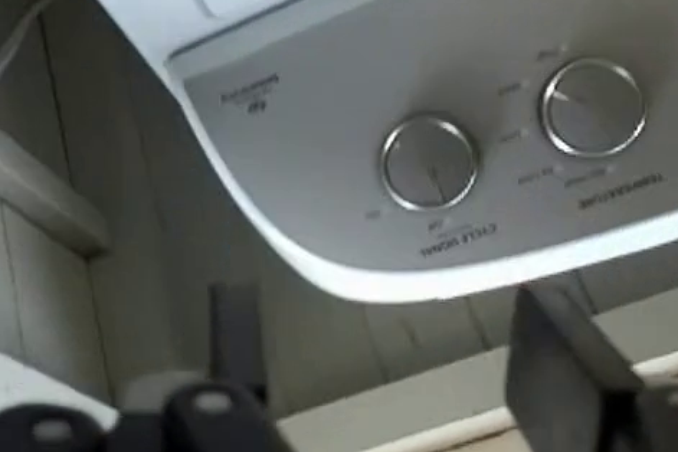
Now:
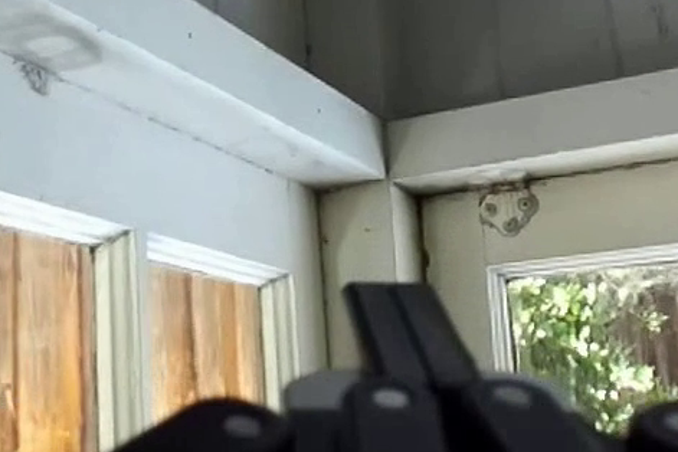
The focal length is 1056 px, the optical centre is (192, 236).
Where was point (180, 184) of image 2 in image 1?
out of view
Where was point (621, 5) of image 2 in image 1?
[375, 323]
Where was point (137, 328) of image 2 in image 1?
out of view
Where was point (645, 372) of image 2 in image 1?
out of view
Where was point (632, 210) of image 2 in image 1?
out of view
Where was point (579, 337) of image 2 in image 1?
out of view
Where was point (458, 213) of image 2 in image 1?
out of view
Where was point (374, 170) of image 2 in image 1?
out of view
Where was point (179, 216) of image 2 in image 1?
out of view
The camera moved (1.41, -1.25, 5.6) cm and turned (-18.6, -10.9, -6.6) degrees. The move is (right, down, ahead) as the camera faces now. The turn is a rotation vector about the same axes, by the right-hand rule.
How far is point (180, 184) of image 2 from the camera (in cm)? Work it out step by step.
Match in image 1: out of view, so can't triangulate
Depth ≈ 61.6 cm
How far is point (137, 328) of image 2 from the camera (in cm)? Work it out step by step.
Match in image 1: out of view, so can't triangulate
Depth ≈ 55.6 cm
